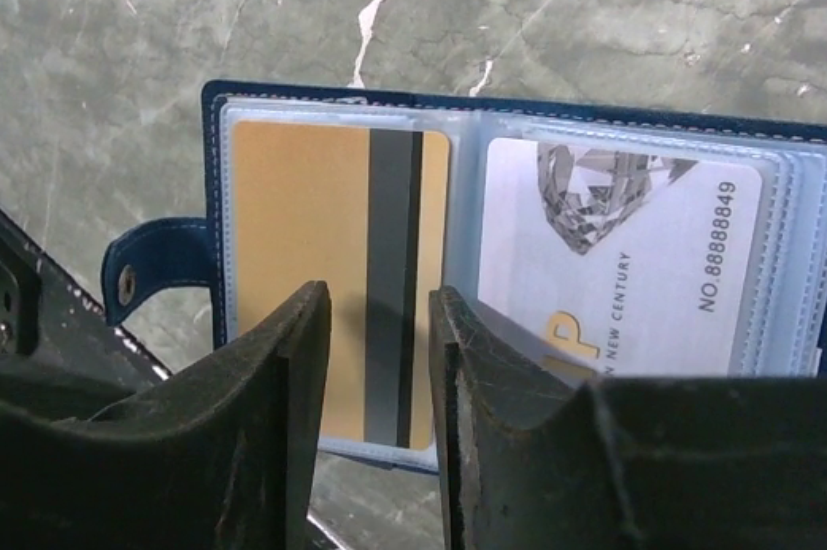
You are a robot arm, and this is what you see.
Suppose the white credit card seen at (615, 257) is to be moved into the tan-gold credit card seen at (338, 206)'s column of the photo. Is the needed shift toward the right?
no
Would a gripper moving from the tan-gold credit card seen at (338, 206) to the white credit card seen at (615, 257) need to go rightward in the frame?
yes
